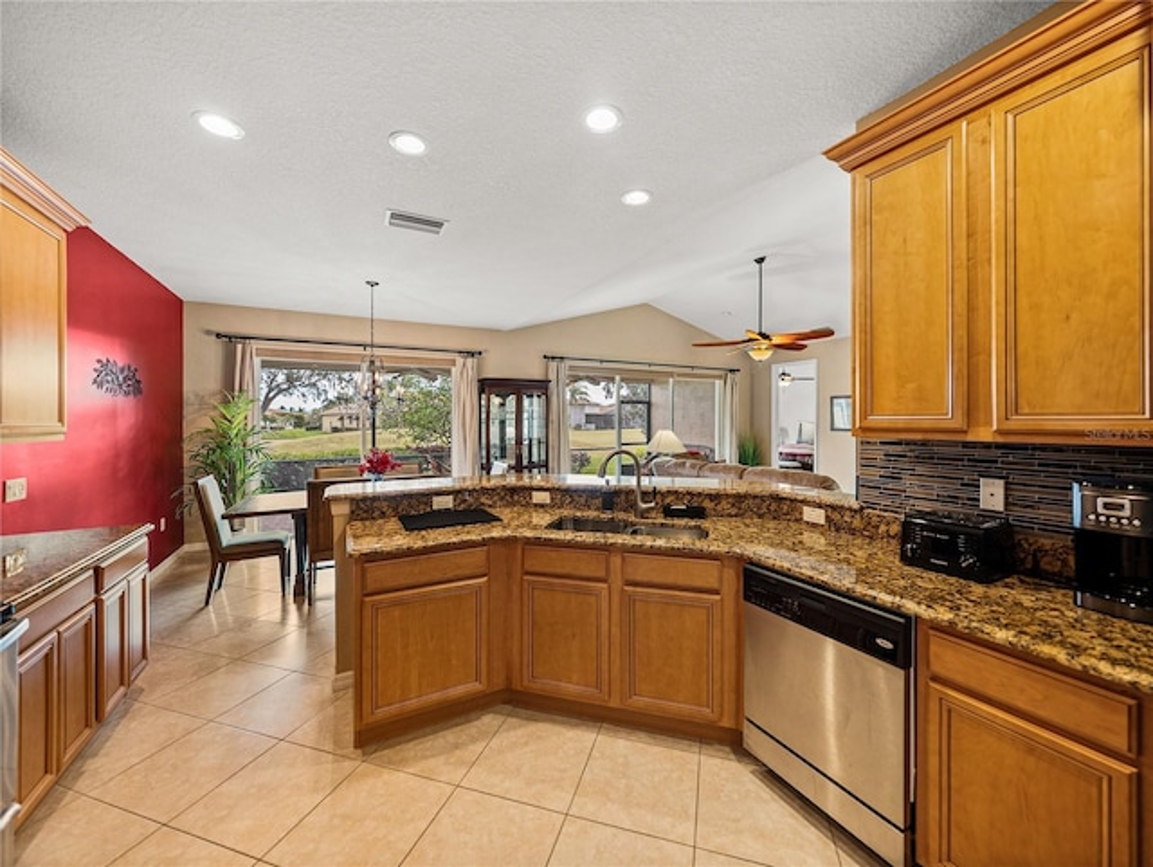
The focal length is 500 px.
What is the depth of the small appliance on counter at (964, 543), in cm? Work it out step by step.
Edge pixels: (899, 544), (1015, 551)
True span ~ 38.0 cm
Apparent span = sqrt((1015 - 899)**2 + (551 - 544)**2) = 116 px
Distance = focal length * true span / apparent span = 500 * 38.0 / 116 = 163.8 cm
